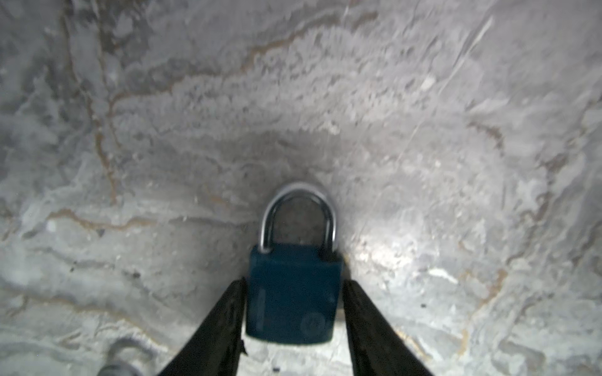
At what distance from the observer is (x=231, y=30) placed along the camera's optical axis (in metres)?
0.079

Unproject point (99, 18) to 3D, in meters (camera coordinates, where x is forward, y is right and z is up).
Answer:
(0.079, -0.074, 0.055)

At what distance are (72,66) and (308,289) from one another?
123mm

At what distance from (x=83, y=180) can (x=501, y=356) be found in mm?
206

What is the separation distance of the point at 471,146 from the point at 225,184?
10.2 cm

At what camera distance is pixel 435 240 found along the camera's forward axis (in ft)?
0.303

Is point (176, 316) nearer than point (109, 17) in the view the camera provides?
No

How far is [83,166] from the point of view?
0.288ft

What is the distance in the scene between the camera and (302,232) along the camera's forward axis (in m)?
0.091

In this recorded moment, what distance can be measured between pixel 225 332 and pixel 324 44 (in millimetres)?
100

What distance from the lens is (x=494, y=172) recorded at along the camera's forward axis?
87 millimetres

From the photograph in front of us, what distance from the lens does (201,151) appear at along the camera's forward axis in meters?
0.087

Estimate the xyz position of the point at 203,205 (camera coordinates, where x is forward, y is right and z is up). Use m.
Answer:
(0.090, -0.039, -0.012)

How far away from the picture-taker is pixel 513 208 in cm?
9.0

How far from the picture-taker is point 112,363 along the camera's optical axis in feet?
0.340

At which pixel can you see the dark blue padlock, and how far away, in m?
(290, 302), 0.083 m
